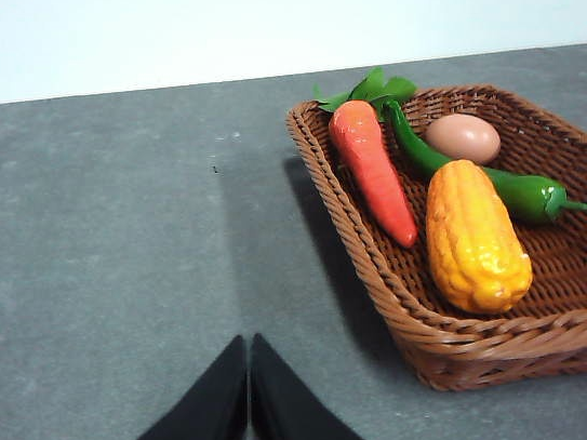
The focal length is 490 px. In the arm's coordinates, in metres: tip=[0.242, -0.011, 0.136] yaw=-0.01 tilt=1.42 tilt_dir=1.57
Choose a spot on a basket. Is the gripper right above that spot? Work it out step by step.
Basket: pixel (371, 262)
Where the gripper would land: below the image
Error right in the image ≈ 0.055 m
Error up in the image ≈ 0.109 m
Image right, in the arm's axes = (cos(yaw), sin(yaw)) = (cos(-0.01), sin(-0.01)) = (1.000, -0.010)
Image up, in the arm's axes = (-sin(yaw), cos(yaw)) = (0.010, 1.000)
Move = error right × image right + error up × image up = 0.055 × (1.000, -0.010) + 0.109 × (0.010, 1.000) = (0.056, 0.108) m
New position = tip + move = (0.242, -0.011) + (0.056, 0.108) = (0.298, 0.097) m
Length of the move = √(0.056² + 0.108²) = 0.122 m
Lined up (within 0.02 m)? 0.122 ≥ 0.02, so no
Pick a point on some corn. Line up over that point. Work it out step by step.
Corn: pixel (474, 236)
Where the gripper would land: below the image
Error right in the image ≈ 0.116 m
Error up in the image ≈ 0.135 m
Image right, in the arm's axes = (cos(yaw), sin(yaw)) = (cos(-0.01), sin(-0.01)) = (1.000, -0.010)
Image up, in the arm's axes = (-sin(yaw), cos(yaw)) = (0.010, 1.000)
Move = error right × image right + error up × image up = 0.116 × (1.000, -0.010) + 0.135 × (0.010, 1.000) = (0.117, 0.134) m
New position = tip + move = (0.242, -0.011) + (0.117, 0.134) = (0.359, 0.123) m
Length of the move = √(0.117² + 0.134²) = 0.178 m
Lined up already (within 0.02 m)? 0.178 ≥ 0.02, so no
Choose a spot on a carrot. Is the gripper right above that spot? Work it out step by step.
Carrot: pixel (373, 171)
Where the gripper would land: below the image
Error right in the image ≈ 0.087 m
Error up in the image ≈ 0.242 m
Image right, in the arm's axes = (cos(yaw), sin(yaw)) = (cos(-0.01), sin(-0.01)) = (1.000, -0.010)
Image up, in the arm's axes = (-sin(yaw), cos(yaw)) = (0.010, 1.000)
Move = error right × image right + error up × image up = 0.087 × (1.000, -0.010) + 0.242 × (0.010, 1.000) = (0.089, 0.241) m
New position = tip + move = (0.242, -0.011) + (0.089, 0.241) = (0.331, 0.230) m
Length of the move = √(0.089² + 0.241²) = 0.257 m
Lined up (within 0.02 m)? 0.257 ≥ 0.02, so no
